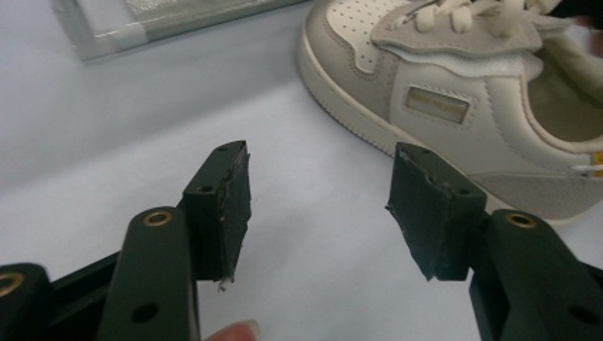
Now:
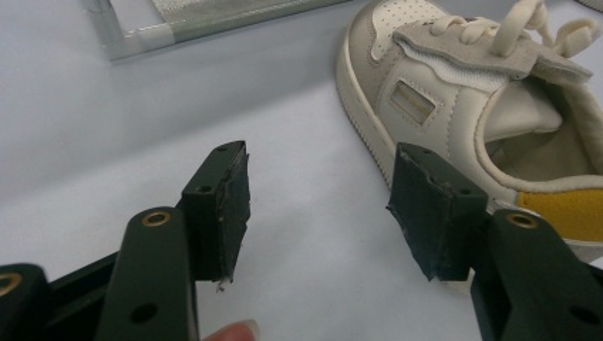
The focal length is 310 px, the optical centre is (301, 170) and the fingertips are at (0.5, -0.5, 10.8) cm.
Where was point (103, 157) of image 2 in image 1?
[76, 156]
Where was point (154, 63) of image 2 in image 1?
[126, 62]
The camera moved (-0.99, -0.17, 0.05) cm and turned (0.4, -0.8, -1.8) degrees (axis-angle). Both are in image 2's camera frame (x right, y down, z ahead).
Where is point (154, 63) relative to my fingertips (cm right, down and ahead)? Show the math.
Match in image 1: (126, 62)
Lens distortion: small
Corrected for the turn = (126, 62) rotated by (-0.4, 0.8, 1.8) degrees = (135, 60)
Shift in x = 135 − 154 = -19 px
Pixels from centre = 135 − 301 = -166 px
Depth = (focal length × move right − pixels from centre × move ahead) ÷ shift = (310 × (-0.99) − (-166) × 0.05) ÷ (-19) = (-306.9 − (-8.3)) ÷ (-19) = -298.6 ÷ (-19) = 15.7 cm
Right of the camera = (x − centre x) × depth ÷ focal length = (154 − 301) × 15.7 ÷ 310 = -7.4 cm
Down from the camera = (y − centre y) × depth ÷ focal length = (63 − 170) × 15.7 ÷ 310 = -5.4 cm
From the fingertips = (right, down, depth) − fingertips = (-7.4, -5.4, 15.7) − (0.5, -0.5, 10.8) = (-7.9, -4.9, 4.9) cm
Between the fingers? no
